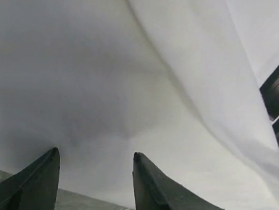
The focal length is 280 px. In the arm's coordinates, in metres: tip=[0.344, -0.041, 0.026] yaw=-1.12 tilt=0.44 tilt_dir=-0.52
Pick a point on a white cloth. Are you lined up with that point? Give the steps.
White cloth: pixel (57, 57)
Where the gripper would land: (86, 139)
Gap right in the picture ~ -0.013 m
Gap up in the picture ~ 0.052 m
Picture right, in the arm's axes = (cos(yaw), sin(yaw)) = (cos(-1.12), sin(-1.12)) = (0.436, -0.900)
Picture up, in the arm's axes = (-sin(yaw), cos(yaw)) = (0.900, 0.436)
Move = gap right * picture right + gap up * picture up = -0.013 * (0.436, -0.900) + 0.052 * (0.900, 0.436) = (0.041, 0.034) m
New position = tip + move = (0.344, -0.041) + (0.041, 0.034) = (0.385, -0.007) m
Distance to move = sqrt(0.041**2 + 0.034**2) = 0.053 m
Lined up (within 0.02 m)? 0.053 >= 0.02, so no
